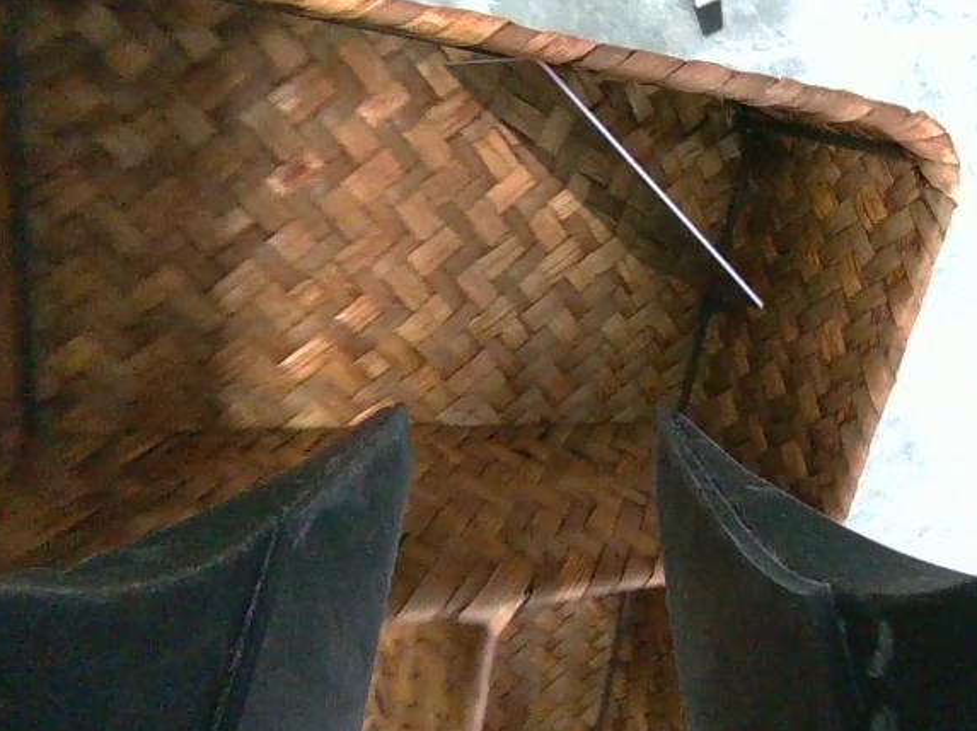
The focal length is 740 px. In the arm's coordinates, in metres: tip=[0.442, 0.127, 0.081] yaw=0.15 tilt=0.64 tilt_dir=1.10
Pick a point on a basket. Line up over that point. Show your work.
Basket: at (248, 227)
Where the gripper would land: (439, 321)
Gap right in the image ≈ -0.047 m
Gap up in the image ≈ 0.031 m
Image right, in the arm's axes = (cos(yaw), sin(yaw)) = (cos(0.15), sin(0.15)) = (0.989, 0.149)
Image up, in the arm's axes = (-sin(yaw), cos(yaw)) = (-0.149, 0.989)
Move = gap right × image right + gap up × image up = -0.047 × (0.989, 0.149) + 0.031 × (-0.149, 0.989) = (-0.051, 0.024) m
Goal = tip + move = (0.442, 0.127) + (-0.051, 0.024) = (0.391, 0.151) m
Length of the move = √((-0.051)² + 0.024²) = 0.056 m
Lined up before the move (within 0.02 m)? 0.056 ≥ 0.02, so no
